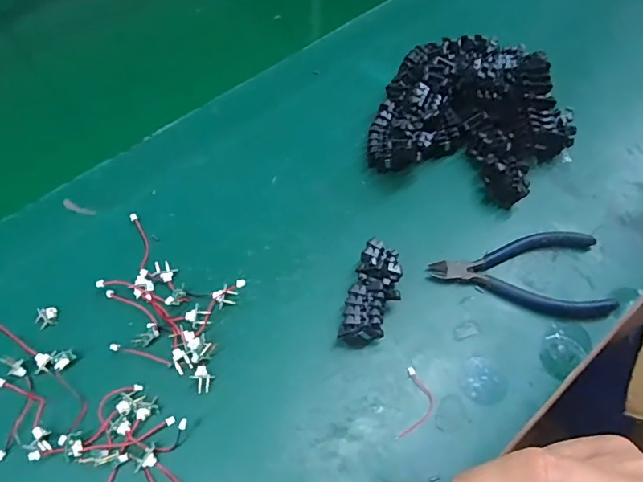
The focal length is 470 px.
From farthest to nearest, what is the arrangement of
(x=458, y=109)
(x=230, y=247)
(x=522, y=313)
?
(x=458, y=109)
(x=230, y=247)
(x=522, y=313)

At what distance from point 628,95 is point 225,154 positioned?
0.370m

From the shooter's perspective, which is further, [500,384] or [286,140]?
[286,140]

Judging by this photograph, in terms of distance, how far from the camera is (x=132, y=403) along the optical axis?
0.922 feet

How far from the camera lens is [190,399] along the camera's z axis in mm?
285

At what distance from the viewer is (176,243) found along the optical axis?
0.345 meters

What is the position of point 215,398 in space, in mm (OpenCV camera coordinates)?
(-65, 96, 287)

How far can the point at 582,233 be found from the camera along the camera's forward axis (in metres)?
0.333

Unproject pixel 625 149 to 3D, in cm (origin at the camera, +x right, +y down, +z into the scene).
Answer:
(25.3, -7.6, 39.1)

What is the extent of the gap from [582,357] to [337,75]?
0.309 metres

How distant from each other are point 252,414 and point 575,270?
0.241 metres

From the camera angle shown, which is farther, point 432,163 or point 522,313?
point 432,163

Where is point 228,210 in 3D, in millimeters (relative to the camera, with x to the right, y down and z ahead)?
(-72, -23, 363)

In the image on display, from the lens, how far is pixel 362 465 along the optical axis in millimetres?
269

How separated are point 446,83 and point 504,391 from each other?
0.228m

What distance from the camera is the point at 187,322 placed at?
305mm

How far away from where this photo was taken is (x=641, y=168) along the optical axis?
37.9 centimetres

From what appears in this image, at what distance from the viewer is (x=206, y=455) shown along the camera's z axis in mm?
270

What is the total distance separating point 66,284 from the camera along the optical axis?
1.069 ft

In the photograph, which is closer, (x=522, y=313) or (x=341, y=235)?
(x=522, y=313)

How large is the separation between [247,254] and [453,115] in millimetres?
199

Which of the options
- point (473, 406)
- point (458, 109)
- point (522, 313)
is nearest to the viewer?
point (473, 406)

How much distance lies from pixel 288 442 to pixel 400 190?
19.9cm
